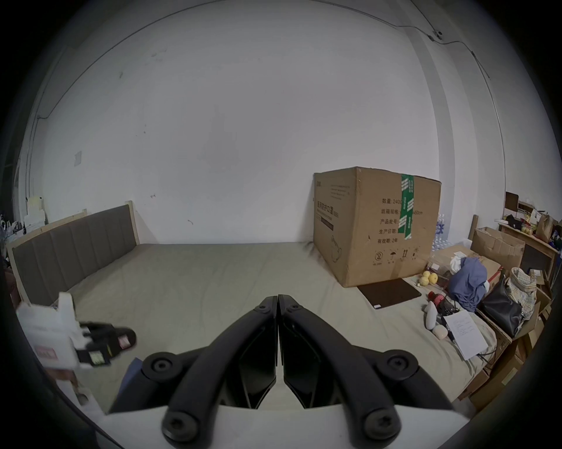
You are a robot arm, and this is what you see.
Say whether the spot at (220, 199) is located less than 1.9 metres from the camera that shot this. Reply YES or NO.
YES.
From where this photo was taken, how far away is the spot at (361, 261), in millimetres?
About 626 millimetres.
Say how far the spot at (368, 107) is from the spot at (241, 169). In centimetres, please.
Best guess: 112 centimetres.
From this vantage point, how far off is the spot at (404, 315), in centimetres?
Its depth is about 43 centimetres.
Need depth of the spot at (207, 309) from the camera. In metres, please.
I'd say 0.51 metres.
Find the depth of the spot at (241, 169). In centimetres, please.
Estimated at 108 centimetres.
